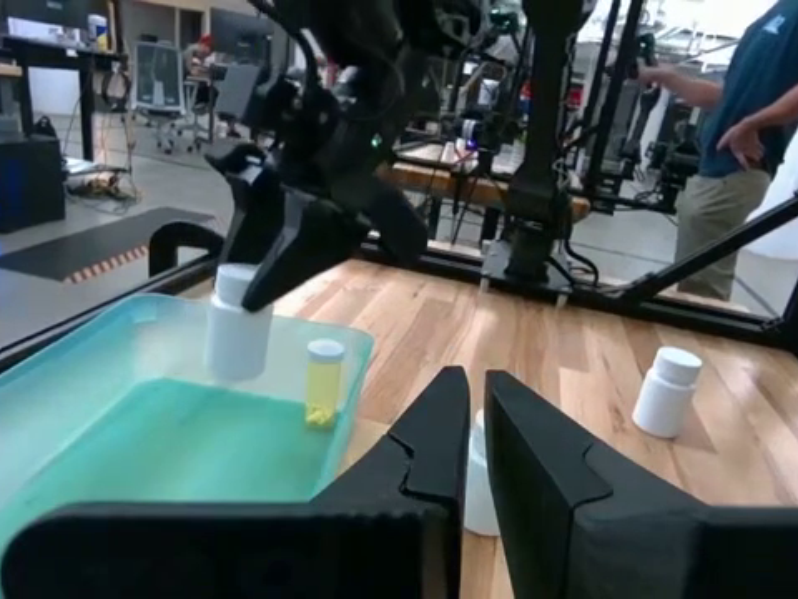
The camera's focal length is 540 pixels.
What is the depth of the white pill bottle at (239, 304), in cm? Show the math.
True size ≈ 8.2 cm
Edges: (239, 263), (239, 381)
Size in the image = 381 - 263 = 118 px
Depth = focal length * true size / size in the image = 540 * 8.2 / 118 = 37.5 cm
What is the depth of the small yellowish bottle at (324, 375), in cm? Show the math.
True size ≈ 6.7 cm
Edges: (322, 427), (327, 340)
Size in the image = sqrt((327 - 322)^2 + (427 - 340)^2) = 87 px
Depth = focal length * true size / size in the image = 540 * 6.7 / 87 = 41.6 cm
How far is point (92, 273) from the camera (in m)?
2.650
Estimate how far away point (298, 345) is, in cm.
41.2
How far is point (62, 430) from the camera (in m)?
0.348
